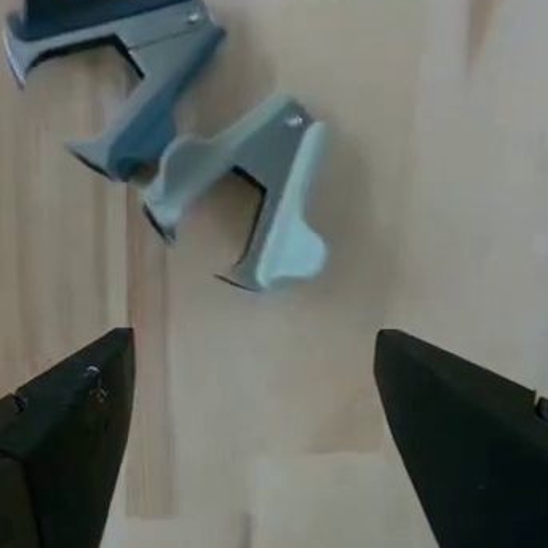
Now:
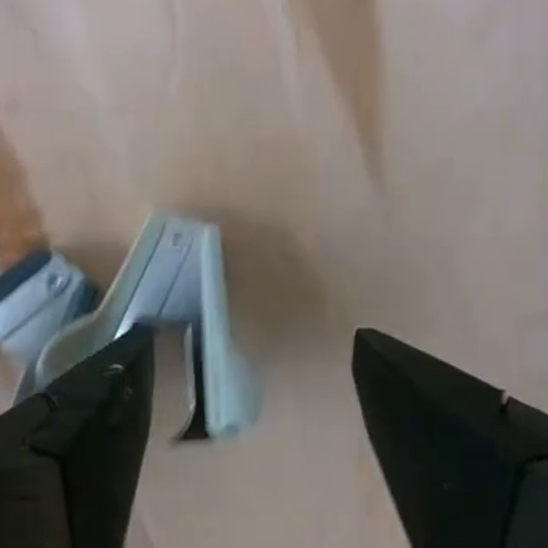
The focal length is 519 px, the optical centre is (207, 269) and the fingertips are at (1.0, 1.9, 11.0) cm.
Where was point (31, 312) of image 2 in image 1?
[164, 34]
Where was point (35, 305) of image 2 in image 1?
[170, 31]
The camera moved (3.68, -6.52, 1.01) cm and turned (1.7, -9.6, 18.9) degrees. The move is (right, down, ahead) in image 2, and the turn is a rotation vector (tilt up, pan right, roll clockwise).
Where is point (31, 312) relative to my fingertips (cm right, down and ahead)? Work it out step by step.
Same point in image 1: (164, 34)
Lens distortion: small
Corrected for the turn = (164, 34) rotated by (-1.7, 9.6, -18.9) degrees = (180, 67)
Parallax in y = 67 − 312 = -245 px
Pixels from centre = 67 − 269 = -202 px
Depth = (focal length × move down − pixels from centre × move ahead) / parallax = (519 × (-6.52) − (-202) × 1.01) / (-245) = (-3383.88 − (-204.02)) / (-245) = -3179.86 / (-245) = 13.0 cm
Right of the camera = (x − centre x) × depth / focal length = (31 − 207) × 13.0 / 519 = -4.4 cm
Down from the camera = (y − centre y) × depth / focal length = (312 − 269) × 13.0 / 519 = 1.1 cm
Offset = (right, down, depth) − fingertips = (-4.4, 1.1, 13.0) − (1.0, 1.9, 11.0) = (-5.4, -0.8, 2.0) cm
Between the fingers? no
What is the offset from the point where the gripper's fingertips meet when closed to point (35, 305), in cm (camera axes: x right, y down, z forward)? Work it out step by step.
Same point in image 1: (170, 31)
Lens distortion: small
Corrected for the turn = (170, 31) rotated by (-1.7, 9.6, -18.9) degrees = (184, 62)
Parallax in y = 62 − 305 = -243 px
Pixels from centre = 62 − 269 = -207 px
Depth = (focal length × move down − pixels from centre × move ahead) / parallax = (519 × (-6.52) − (-207) × 1.01) / (-243) = (-3383.88 − (-209.07)) / (-243) = -3174.81 / (-243) = 13.1 cm
Right of the camera = (x − centre x) × depth / focal length = (35 − 207) × 13.1 / 519 = -4.3 cm
Down from the camera = (y − centre y) × depth / focal length = (305 − 269) × 13.1 / 519 = 0.9 cm
Offset = (right, down, depth) − fingertips = (-4.3, 0.9, 13.1) − (1.0, 1.9, 11.0) = (-5.3, -1.0, 2.1) cm
Between the fingers? no
